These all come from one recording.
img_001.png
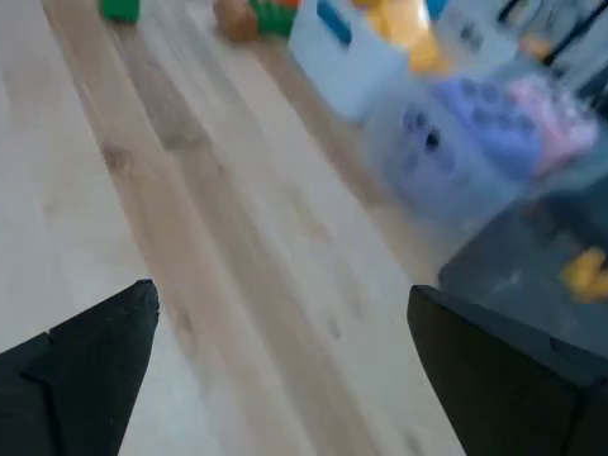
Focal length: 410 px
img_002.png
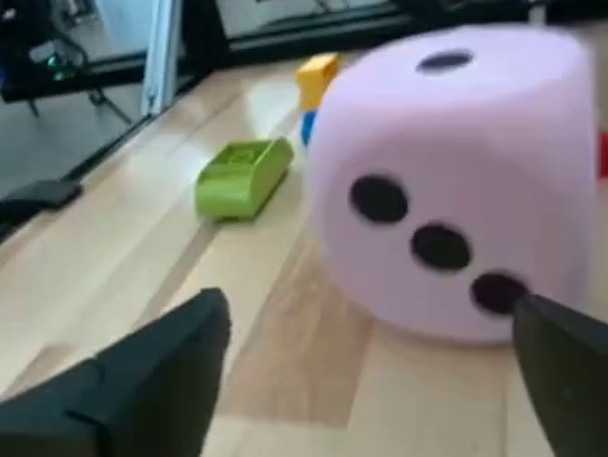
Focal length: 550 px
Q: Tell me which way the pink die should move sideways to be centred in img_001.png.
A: left
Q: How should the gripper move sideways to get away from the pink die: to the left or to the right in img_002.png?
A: left
